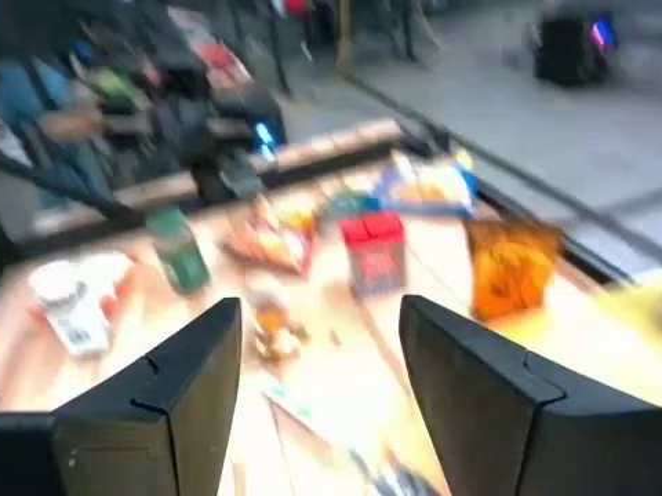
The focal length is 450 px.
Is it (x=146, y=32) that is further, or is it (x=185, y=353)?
(x=146, y=32)

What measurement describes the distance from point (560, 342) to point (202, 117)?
449 mm

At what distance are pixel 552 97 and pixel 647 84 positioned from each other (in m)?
0.54

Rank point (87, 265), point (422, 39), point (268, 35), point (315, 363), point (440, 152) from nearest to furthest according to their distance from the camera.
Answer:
point (315, 363)
point (87, 265)
point (440, 152)
point (268, 35)
point (422, 39)

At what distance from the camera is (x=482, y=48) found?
452.4 cm

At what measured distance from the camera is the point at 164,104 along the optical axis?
0.53 m

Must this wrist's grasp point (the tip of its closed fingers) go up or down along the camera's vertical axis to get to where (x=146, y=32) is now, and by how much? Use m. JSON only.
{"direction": "up", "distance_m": 0.297}

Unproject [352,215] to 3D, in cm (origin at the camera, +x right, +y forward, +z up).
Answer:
(2.8, 62.6, 4.5)

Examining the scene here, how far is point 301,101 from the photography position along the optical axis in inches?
156.07

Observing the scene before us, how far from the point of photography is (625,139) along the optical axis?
2.58 m

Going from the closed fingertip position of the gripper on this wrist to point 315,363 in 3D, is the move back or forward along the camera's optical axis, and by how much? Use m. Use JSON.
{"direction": "forward", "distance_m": 0.343}

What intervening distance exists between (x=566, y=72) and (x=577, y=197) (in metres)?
1.52

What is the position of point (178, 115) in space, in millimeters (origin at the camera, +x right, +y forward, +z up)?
(-183, 520, 159)

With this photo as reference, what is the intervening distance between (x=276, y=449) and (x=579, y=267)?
0.38m

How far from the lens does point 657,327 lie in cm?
41.6

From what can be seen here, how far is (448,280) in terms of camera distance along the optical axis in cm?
53.1

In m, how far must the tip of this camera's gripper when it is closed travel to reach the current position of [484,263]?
0.35

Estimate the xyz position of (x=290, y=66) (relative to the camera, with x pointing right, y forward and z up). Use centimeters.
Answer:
(-45.0, 484.0, 197.3)

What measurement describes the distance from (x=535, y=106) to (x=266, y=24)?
100.39 inches

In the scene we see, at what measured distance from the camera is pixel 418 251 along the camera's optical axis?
58.3 cm

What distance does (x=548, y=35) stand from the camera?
128.24 inches

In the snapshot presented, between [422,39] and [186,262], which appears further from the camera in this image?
[422,39]

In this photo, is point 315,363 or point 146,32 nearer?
point 315,363

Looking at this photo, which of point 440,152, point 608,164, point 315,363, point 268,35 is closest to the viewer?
point 315,363

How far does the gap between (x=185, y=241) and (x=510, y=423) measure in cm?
50.2

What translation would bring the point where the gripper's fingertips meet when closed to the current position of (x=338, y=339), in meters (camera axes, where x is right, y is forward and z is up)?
(0.007, 0.366, -0.078)

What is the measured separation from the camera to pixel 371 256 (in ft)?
1.60
